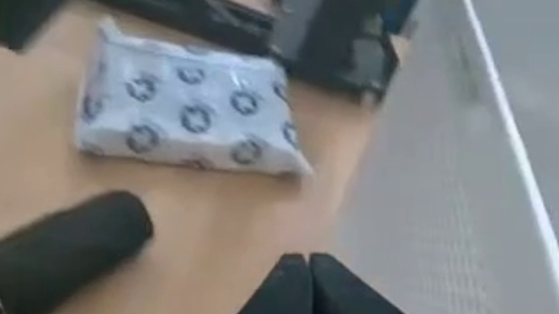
What's the distance between the point at x=355, y=96 and the point at x=156, y=249 in centimetres? Number only.
Answer:
32.0
Relative to the camera, is the point at x=353, y=60 farther off than the point at x=57, y=297?
Answer:
Yep
whats closer to the camera the point at x=334, y=191 or the point at x=186, y=254
Answer:
point at x=186, y=254
Which one is more distant from the lens: the point at x=355, y=96 or the point at x=156, y=249?
Answer:
point at x=355, y=96
Is the camera more than 54 centimetres away from the point at x=143, y=127?
Answer:
Nope
